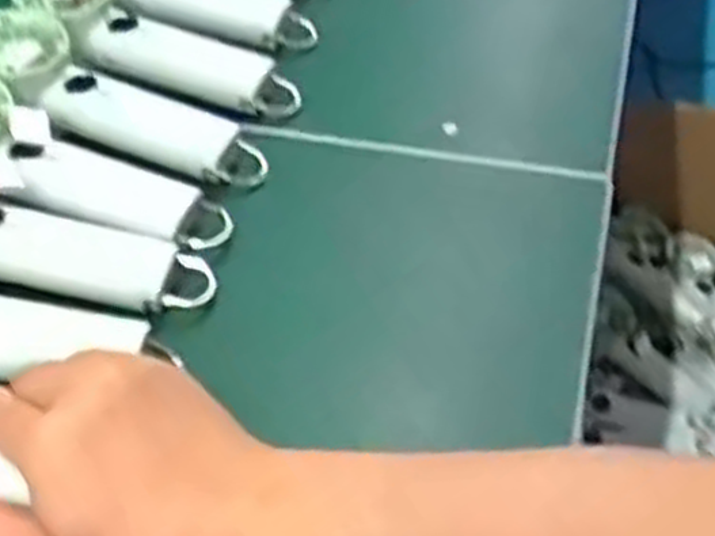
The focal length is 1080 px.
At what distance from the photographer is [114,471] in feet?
1.302

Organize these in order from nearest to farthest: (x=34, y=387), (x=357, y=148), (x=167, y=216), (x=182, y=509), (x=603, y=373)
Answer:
(x=182, y=509) < (x=34, y=387) < (x=167, y=216) < (x=357, y=148) < (x=603, y=373)

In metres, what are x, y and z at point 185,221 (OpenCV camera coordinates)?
(-0.095, -0.025, 0.596)

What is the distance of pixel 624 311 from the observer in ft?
3.993

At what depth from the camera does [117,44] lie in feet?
2.287

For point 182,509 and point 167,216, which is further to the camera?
point 167,216

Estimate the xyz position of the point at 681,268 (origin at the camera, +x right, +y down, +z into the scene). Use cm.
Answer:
(38.6, 0.0, 130.3)

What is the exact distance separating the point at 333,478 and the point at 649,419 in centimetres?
80.3

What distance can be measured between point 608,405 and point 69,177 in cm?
70.4

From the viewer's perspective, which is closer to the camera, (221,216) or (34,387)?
(34,387)

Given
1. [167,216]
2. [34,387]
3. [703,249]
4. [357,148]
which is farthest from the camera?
[703,249]

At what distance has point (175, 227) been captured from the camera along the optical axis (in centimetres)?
58.6

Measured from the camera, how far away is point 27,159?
0.599 metres

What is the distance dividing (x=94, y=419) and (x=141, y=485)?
31mm

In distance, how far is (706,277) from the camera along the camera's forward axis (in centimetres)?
130.4

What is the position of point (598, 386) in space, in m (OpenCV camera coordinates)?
(0.256, 0.126, 1.160)

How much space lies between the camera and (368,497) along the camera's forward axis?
39.5 cm

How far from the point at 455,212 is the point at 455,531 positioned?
1.016 ft

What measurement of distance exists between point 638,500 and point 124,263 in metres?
0.300

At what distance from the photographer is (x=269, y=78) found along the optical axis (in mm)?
699

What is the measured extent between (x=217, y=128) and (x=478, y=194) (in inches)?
6.41

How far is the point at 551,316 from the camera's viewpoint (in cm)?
67.4
